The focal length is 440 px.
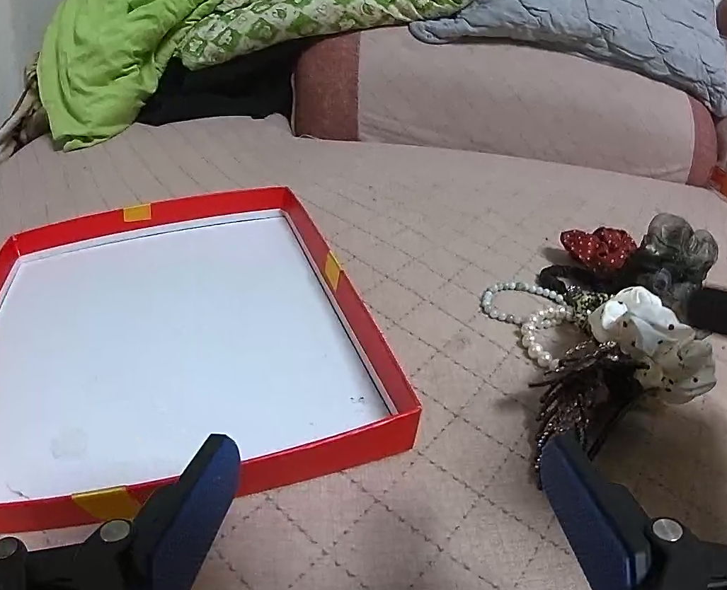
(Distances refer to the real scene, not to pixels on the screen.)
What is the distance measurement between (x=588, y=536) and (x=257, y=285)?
256 mm

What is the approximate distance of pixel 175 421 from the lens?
0.19 m

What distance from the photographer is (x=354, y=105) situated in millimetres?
616

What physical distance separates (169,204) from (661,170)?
790 mm

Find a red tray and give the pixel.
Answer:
(169, 344)

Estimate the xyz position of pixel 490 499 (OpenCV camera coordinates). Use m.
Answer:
(0.057, 0.093, 0.176)

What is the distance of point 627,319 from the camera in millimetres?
201

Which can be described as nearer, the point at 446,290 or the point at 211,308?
the point at 211,308

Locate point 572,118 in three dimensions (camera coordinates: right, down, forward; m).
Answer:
(0.337, -0.297, 0.615)

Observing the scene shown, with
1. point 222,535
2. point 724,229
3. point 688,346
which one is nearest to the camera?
point 222,535

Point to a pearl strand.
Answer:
(519,309)

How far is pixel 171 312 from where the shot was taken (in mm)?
259

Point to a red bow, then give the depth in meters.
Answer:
[597,249], 0.329 meters

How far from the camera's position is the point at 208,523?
0.09m

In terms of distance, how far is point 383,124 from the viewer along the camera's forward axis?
24.75 inches

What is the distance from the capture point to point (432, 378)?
24.3 centimetres

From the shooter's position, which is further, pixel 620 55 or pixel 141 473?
pixel 620 55

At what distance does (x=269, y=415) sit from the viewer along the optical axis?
205 millimetres

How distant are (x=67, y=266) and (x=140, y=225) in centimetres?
7.3

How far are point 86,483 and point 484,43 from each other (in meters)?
0.72
